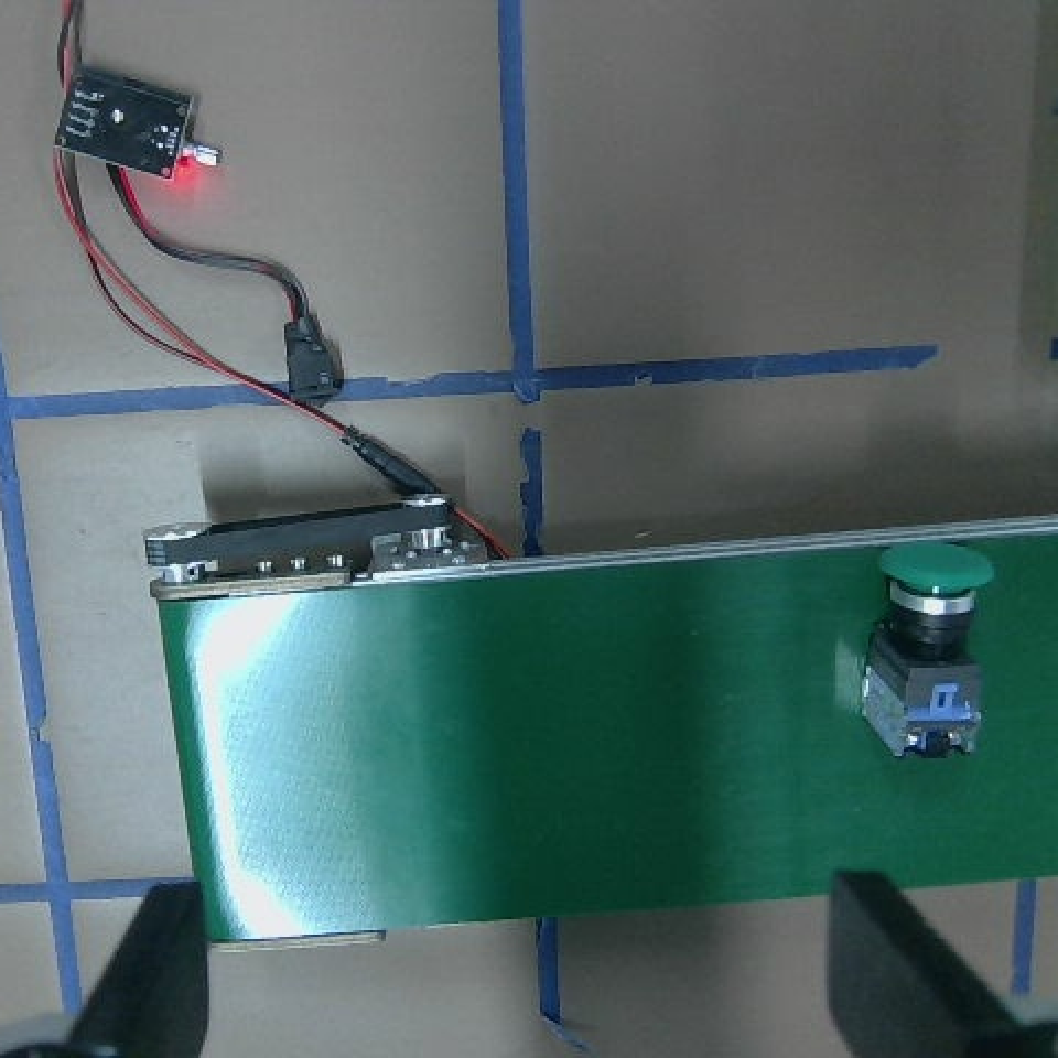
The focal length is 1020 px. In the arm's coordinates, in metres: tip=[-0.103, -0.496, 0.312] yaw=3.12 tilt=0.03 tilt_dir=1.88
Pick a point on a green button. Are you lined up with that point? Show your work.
Green button: at (931, 567)
Where the gripper would land: (459, 590)
Gap right in the picture ≈ 0.182 m
Gap up in the picture ≈ 0.008 m
Picture right, in the arm's axes = (cos(yaw), sin(yaw)) = (cos(3.12), sin(3.12)) = (-1.000, 0.022)
Picture up, in the arm's axes = (-sin(yaw), cos(yaw)) = (-0.022, -1.000)
Move = gap right * picture right + gap up * picture up = 0.182 * (-1.000, 0.022) + 0.008 * (-0.022, -1.000) = (-0.182, -0.004) m
New position = tip + move = (-0.103, -0.496) + (-0.182, -0.004) = (-0.285, -0.500) m
Distance to move = sqrt((-0.182)^2 + (-0.004)^2) = 0.182 m
Lined up (within 0.02 m)? 0.182 >= 0.02, so no
